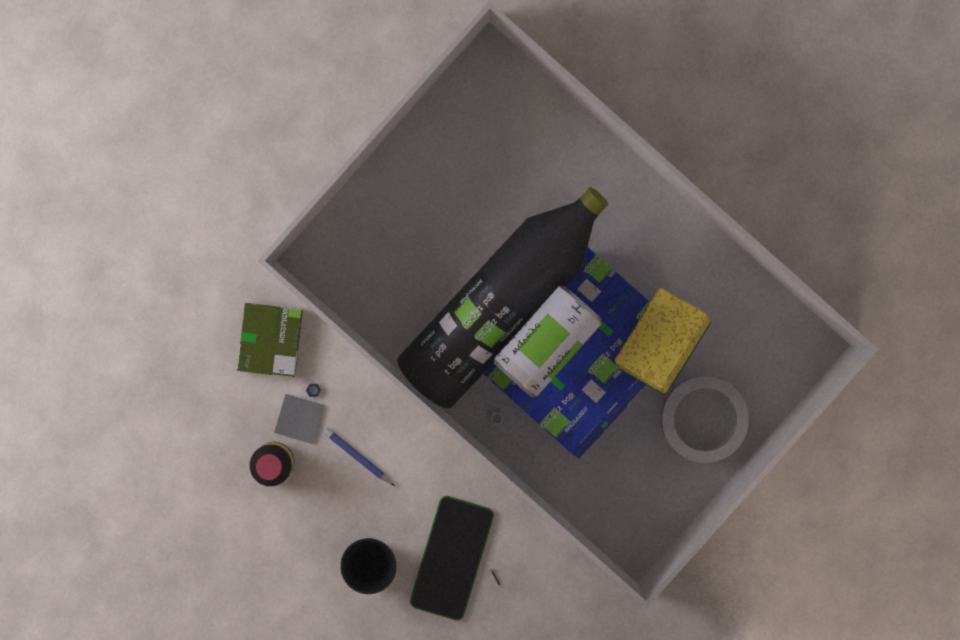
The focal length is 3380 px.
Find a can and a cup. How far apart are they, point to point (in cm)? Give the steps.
Can: pixel (547, 341), depth ≈ 389.9 cm
Cup: pixel (368, 566), depth ≈ 410.1 cm
Difference in the image plane ≈ 34.8 cm
Depth difference = 410.1 - 389.9 = 20.2 cm
Total distance = sqrt(difference in the image plane^2 + depth difference^2) = sqrt(34.8^2 + 20.2^2) = 40.2 cm
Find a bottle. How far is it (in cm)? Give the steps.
Position in the image: (500, 300)
Edges: (417, 389), (600, 194)
Apparent span = sqrt((600 - 417)^2 + (389 - 194)^2) = 267 px
True span ≈ 31.7 cm
Depth = focal length * true span / apparent span = 3380 * 31.7 / 267 = 401.3 cm
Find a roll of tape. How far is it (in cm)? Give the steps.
Position in the image: (728, 442)
Edges: (673, 387), (735, 449)
Apparent span = sqrt((735 - 673)^2 + (449 - 387)^2) = 88 px
True span ≈ 10.6 cm
Depth = focal length * true span / apparent span = 3380 * 10.6 / 88 = 407.1 cm
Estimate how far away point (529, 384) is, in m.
3.904
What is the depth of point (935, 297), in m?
4.100
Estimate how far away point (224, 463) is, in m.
4.103
